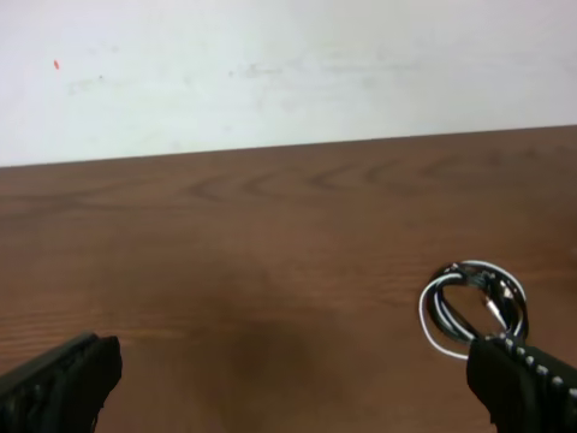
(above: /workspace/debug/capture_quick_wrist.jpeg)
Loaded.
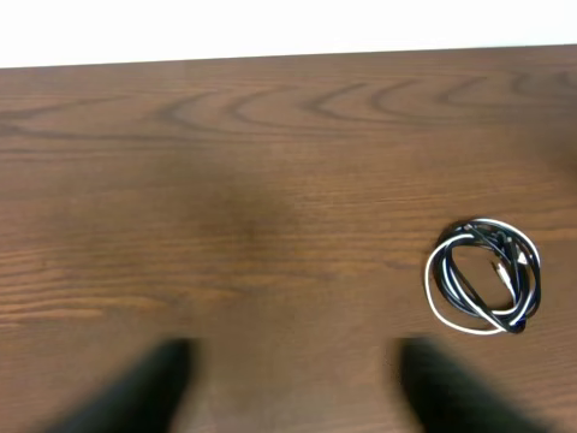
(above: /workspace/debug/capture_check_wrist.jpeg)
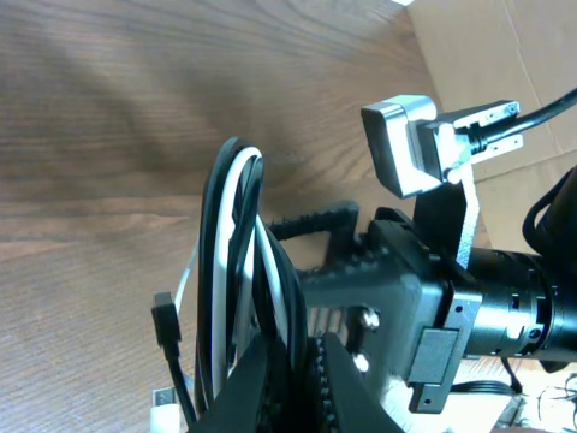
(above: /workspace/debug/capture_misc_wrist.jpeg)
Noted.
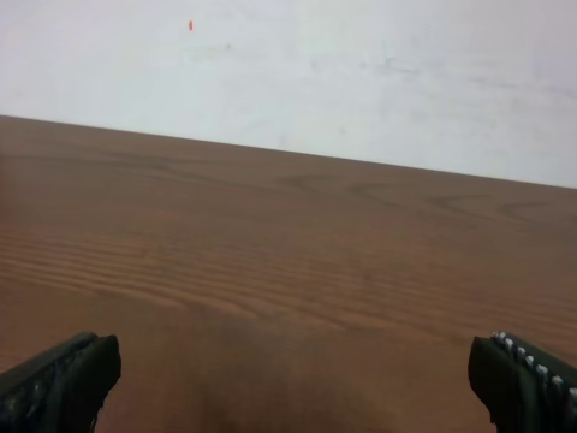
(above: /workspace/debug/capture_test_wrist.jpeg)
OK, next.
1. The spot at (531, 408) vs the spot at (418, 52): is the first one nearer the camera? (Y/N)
Y.
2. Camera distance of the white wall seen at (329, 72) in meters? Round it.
The white wall seen at (329, 72) is at a depth of 0.55 m.
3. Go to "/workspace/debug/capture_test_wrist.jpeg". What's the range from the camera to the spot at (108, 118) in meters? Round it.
The photo places the spot at (108, 118) at a depth of 0.62 m.
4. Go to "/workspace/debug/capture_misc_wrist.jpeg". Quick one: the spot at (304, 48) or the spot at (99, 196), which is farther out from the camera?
Of the pair the spot at (99, 196) and the spot at (304, 48), the one farther out is the spot at (304, 48).
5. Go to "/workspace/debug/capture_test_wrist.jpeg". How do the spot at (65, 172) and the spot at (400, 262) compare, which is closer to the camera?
Between the spot at (65, 172) and the spot at (400, 262), the one closer to the camera is the spot at (400, 262).
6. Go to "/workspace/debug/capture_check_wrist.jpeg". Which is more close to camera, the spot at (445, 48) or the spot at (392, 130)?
Of the spot at (445, 48) and the spot at (392, 130), the lower depth value goes to the spot at (392, 130).
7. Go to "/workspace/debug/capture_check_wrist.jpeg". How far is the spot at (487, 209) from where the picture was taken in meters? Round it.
From where the picture was taken, the spot at (487, 209) is about 0.49 m away.
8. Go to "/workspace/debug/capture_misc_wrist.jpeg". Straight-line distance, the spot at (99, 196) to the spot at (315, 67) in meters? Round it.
distance from the spot at (99, 196) to the spot at (315, 67) is roughly 0.37 m
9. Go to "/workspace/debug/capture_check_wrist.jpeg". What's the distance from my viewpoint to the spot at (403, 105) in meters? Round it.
The depth of the spot at (403, 105) is 0.56 m.
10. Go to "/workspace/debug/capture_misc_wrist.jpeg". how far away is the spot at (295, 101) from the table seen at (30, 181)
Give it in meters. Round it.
The table seen at (30, 181) and the spot at (295, 101) are 0.33 m apart.
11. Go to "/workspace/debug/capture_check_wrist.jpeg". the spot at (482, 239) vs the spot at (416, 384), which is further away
Of the spot at (482, 239) and the spot at (416, 384), the more remote from the camera is the spot at (482, 239).
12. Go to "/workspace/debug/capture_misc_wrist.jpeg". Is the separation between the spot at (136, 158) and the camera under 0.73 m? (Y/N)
Y.
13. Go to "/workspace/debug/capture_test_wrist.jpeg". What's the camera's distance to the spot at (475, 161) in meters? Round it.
The depth at the spot at (475, 161) is 0.59 m.
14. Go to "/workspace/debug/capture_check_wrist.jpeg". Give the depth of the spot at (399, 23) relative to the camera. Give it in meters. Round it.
The spot at (399, 23) sits 0.57 m from the camera.
